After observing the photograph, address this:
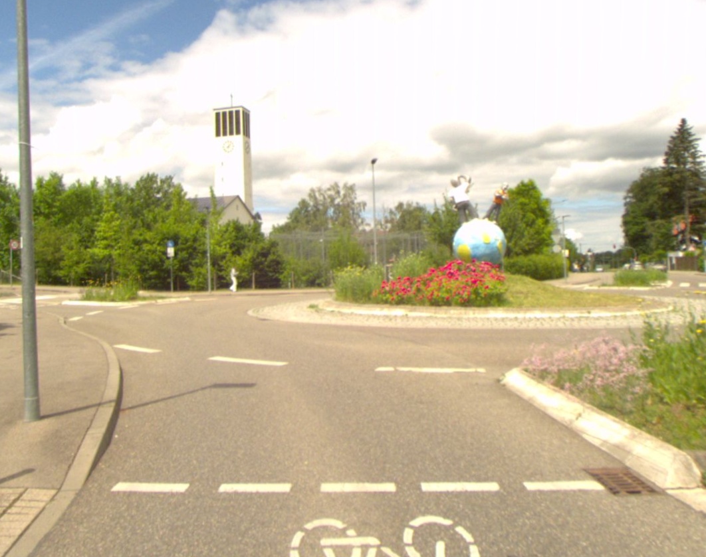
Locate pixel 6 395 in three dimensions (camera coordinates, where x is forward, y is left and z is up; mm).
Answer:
(7216, 4274, -1430)

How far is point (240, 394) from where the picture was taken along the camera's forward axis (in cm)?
779

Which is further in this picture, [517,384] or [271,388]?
[271,388]

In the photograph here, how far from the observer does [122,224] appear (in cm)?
4013

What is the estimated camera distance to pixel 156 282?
3824 cm

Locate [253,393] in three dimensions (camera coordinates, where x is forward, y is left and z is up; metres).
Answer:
(7.78, 1.32, -1.48)

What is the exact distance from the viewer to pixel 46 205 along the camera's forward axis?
44987 mm

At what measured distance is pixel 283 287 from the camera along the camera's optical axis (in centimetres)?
4154

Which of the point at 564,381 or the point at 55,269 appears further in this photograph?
the point at 55,269

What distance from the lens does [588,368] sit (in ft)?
20.8

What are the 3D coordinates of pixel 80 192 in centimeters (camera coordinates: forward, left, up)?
(4714, 2197, 690)

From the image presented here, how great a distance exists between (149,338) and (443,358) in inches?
291

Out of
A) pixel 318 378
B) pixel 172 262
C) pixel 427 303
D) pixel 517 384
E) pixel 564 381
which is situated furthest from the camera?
pixel 172 262

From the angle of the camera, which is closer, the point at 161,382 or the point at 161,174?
the point at 161,382

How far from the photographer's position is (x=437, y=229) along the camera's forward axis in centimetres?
4101

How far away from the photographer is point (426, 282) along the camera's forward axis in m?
19.8

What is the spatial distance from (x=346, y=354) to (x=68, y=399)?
5.05 meters

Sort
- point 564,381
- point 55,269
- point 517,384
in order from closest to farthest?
point 564,381, point 517,384, point 55,269

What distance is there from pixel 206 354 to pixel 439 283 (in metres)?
9.26

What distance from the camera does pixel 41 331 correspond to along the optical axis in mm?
14392

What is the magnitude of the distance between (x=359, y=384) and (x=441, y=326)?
729 cm

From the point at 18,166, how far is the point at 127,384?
4.03m

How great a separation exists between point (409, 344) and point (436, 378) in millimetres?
3699
